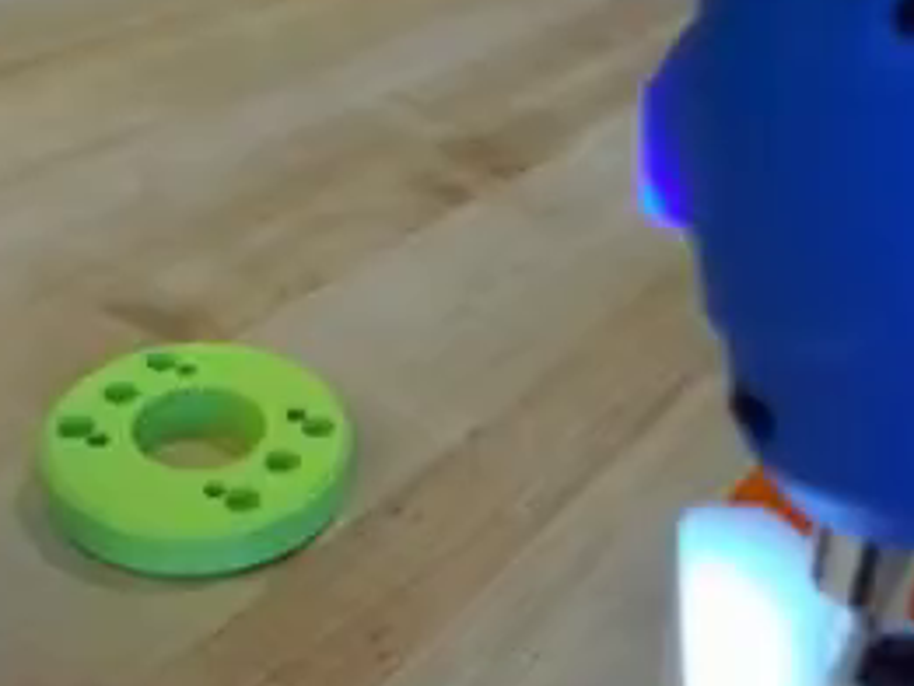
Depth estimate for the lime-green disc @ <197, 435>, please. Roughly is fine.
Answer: Around 16 in.
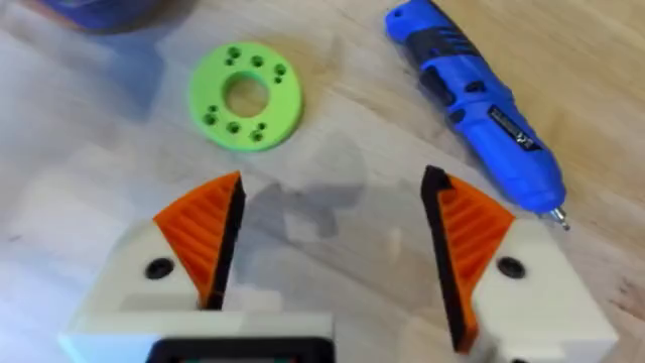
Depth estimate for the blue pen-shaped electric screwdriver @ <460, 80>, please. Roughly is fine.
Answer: Around 12 in.
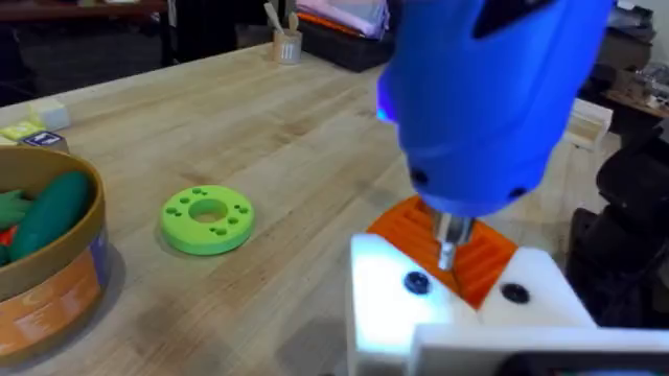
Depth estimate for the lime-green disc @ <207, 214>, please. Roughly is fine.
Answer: Around 16 in.
